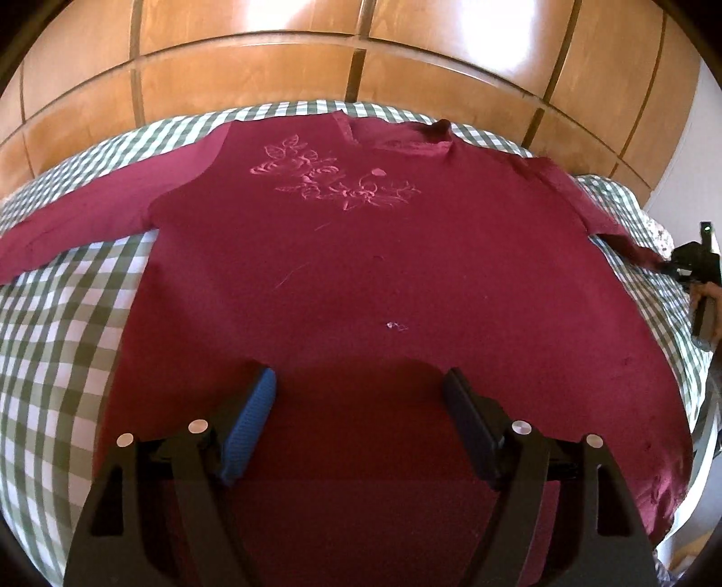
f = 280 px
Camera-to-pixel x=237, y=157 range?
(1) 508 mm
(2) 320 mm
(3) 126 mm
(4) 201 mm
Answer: (4) 201 mm
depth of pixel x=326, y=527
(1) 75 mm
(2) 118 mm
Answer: (1) 75 mm
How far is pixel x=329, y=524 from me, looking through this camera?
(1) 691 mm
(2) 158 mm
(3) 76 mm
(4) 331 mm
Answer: (3) 76 mm
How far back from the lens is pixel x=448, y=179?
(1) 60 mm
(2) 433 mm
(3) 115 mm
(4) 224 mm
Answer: (4) 224 mm
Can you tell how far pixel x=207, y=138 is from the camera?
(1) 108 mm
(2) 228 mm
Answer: (2) 228 mm
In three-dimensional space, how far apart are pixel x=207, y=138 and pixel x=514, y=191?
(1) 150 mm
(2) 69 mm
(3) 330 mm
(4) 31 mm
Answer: (3) 330 mm
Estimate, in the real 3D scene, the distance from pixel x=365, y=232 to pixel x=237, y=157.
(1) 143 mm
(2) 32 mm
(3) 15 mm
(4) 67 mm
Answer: (1) 143 mm
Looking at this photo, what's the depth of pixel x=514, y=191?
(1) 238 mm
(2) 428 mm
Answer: (1) 238 mm
